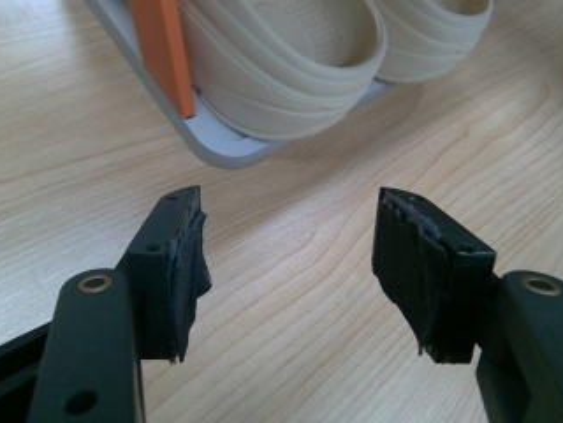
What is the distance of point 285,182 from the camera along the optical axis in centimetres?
20.6

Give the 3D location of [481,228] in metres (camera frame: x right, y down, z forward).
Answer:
(0.124, 0.010, 0.248)

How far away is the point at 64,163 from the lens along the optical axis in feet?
0.539

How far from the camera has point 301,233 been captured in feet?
0.645

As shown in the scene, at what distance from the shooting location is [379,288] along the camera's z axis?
0.659ft

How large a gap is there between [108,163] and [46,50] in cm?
7.1

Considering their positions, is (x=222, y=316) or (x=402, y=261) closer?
(x=402, y=261)

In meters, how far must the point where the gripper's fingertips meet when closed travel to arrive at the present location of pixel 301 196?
0.095

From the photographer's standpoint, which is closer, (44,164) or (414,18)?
(44,164)

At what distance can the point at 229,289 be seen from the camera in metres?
0.170

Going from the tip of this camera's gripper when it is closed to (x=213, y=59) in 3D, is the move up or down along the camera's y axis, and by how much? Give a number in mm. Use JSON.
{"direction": "up", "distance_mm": 70}

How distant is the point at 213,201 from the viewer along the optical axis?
7.28 inches

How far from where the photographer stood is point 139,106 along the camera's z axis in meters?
0.190

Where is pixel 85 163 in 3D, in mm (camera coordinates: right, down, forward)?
(-90, -22, 168)

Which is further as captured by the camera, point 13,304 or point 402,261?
point 13,304

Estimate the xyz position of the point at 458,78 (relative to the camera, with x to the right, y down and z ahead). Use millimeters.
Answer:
(137, -103, 307)

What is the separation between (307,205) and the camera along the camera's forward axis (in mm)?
205

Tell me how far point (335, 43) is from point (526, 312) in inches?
6.64

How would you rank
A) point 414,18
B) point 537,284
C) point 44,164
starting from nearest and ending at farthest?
point 537,284, point 44,164, point 414,18

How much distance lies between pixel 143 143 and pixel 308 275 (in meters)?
0.104

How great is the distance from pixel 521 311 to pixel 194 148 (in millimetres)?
156

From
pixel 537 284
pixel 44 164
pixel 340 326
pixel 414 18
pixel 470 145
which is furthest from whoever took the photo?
pixel 470 145

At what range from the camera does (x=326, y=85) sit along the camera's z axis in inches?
6.51

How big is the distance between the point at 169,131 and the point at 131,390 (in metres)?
0.161

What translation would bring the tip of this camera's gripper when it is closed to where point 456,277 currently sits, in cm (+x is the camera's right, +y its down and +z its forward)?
(3.2, 1.1, -3.7)

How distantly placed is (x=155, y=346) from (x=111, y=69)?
0.167 meters

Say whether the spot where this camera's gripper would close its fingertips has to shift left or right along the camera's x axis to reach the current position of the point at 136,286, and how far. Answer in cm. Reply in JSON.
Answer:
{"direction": "left", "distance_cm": 3.0}
